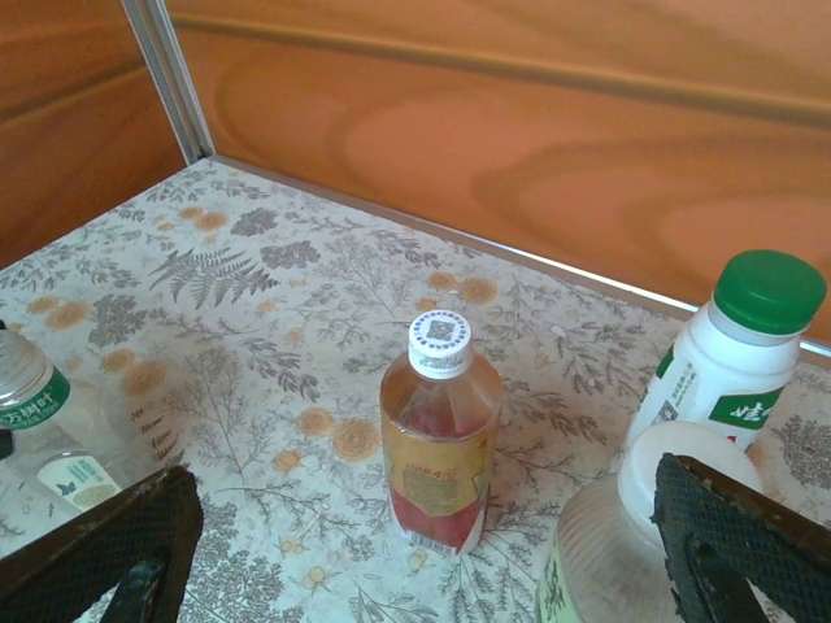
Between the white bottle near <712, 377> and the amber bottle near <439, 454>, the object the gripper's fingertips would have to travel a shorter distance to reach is the amber bottle.
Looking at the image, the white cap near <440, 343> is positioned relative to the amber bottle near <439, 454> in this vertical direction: up.
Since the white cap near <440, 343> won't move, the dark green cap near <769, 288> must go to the left in the image to meet it.
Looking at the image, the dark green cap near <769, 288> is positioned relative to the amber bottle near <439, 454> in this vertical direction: up.
